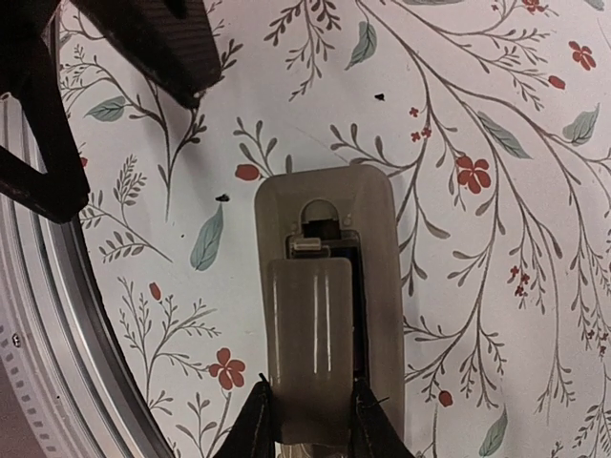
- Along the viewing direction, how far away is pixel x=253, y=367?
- approx. 0.129 m
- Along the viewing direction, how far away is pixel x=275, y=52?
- approx. 0.132 m
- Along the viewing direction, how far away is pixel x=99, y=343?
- approx. 0.153 m
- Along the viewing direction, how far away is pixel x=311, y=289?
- approx. 0.085 m
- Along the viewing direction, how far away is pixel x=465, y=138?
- approx. 0.116 m
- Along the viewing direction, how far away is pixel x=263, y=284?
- approx. 0.126 m
